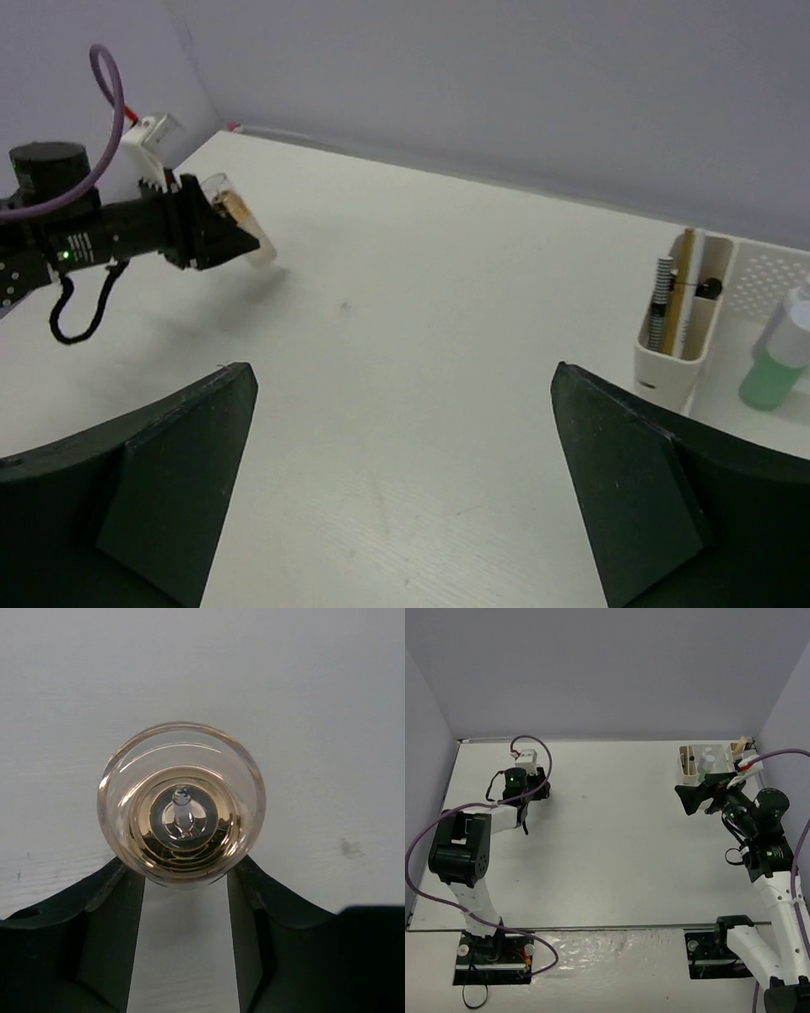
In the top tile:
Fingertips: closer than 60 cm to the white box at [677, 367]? yes
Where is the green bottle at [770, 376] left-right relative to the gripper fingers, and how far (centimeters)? 29.7 cm right
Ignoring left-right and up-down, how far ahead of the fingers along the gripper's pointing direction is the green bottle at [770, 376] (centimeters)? 13.6 cm
